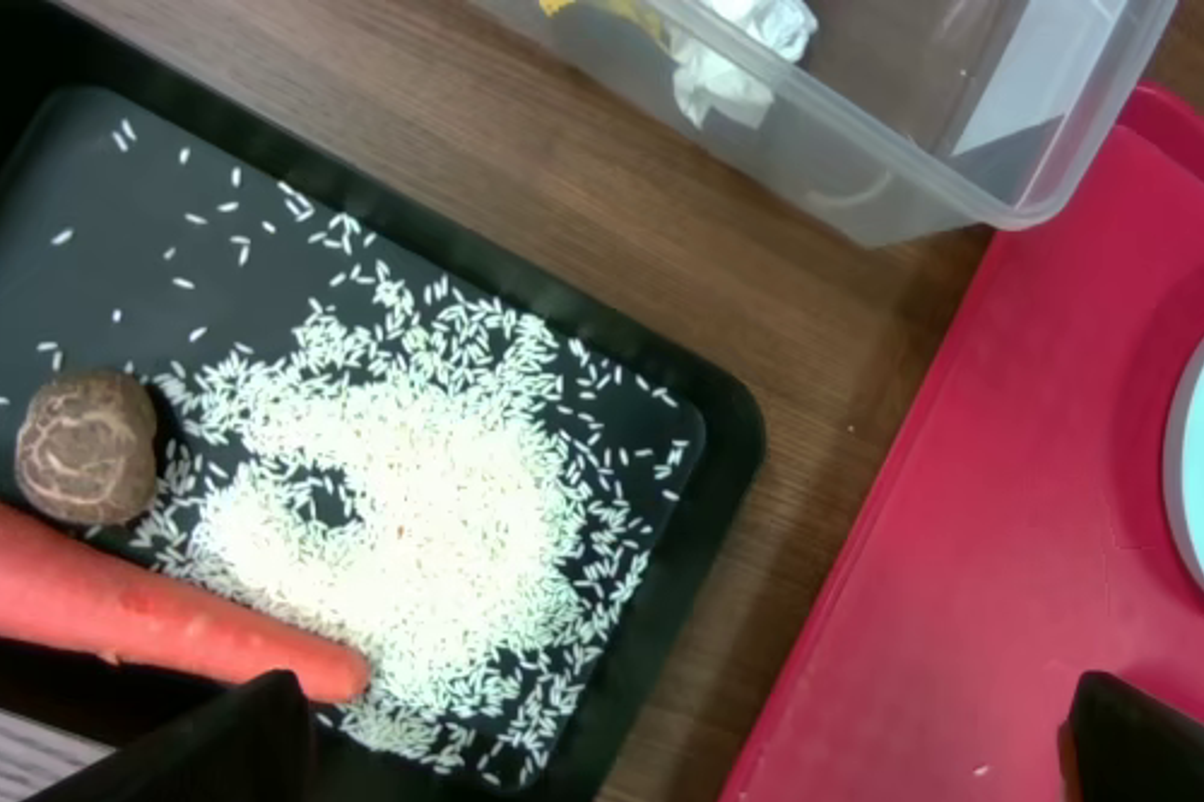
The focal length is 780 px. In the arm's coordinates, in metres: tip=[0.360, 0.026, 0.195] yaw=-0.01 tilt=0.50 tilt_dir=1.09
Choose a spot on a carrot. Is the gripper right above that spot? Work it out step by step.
Carrot: pixel (22, 586)
Going straight down, the gripper lands at: (561, 517)
Gap right in the image ~ -0.158 m
Gap up in the image ~ -0.014 m
Image right, in the arm's axes = (cos(yaw), sin(yaw)) = (cos(-0.01), sin(-0.01)) = (1.000, -0.010)
Image up, in the arm's axes = (-sin(yaw), cos(yaw)) = (0.010, 1.000)
Move = gap right * image right + gap up * image up = -0.158 * (1.000, -0.010) + (-0.014) * (0.010, 1.000) = (-0.158, -0.012) m
Goal = tip + move = (0.360, 0.026) + (-0.158, -0.012) = (0.202, 0.014) m
Length of the move = sqrt((-0.158)**2 + (-0.012)**2) = 0.158 m
Lined up (within 0.02 m)? 0.158 >= 0.02, so no
